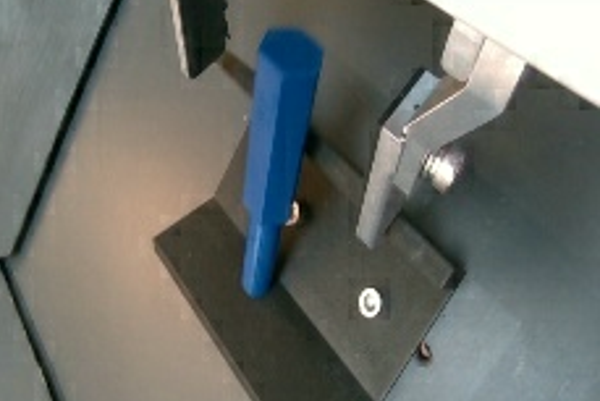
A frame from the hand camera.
need distance the dark L-shaped fixture located at (323, 334) to the bright blue rod located at (271, 161) 3.1 inches
Which one is farther, camera-wise: the dark L-shaped fixture located at (323, 334) or the bright blue rod located at (271, 161)? the dark L-shaped fixture
Looking at the picture, what's the actual width of the bright blue rod located at (271, 161)? 0.8 inches
